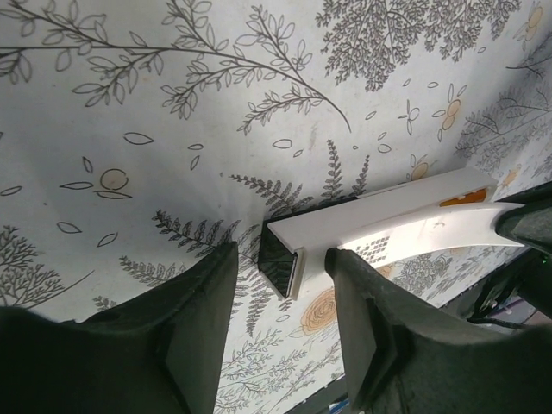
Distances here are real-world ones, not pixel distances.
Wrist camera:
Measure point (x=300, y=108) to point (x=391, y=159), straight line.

~6.8 cm

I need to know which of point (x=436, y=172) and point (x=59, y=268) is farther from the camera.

point (x=436, y=172)

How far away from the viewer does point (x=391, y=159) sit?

~17.9 cm

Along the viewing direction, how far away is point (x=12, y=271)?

~10.8 cm

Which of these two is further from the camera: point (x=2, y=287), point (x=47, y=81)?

point (x=2, y=287)

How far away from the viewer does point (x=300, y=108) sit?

~13.2 cm

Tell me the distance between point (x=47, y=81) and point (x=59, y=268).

~5.7 cm

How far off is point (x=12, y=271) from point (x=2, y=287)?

~0.6 cm

